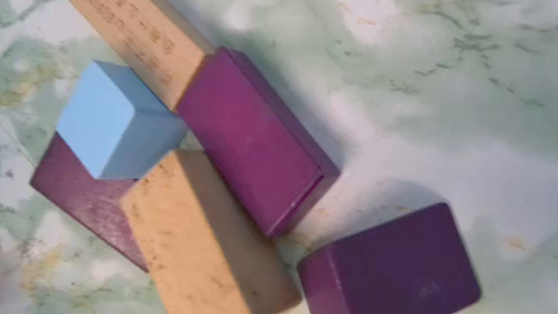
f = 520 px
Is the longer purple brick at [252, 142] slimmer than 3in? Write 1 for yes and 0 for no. 1
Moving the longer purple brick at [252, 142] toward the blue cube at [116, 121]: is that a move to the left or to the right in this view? Left
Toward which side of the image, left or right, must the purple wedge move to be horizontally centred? Right
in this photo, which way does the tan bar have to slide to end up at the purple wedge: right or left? Left
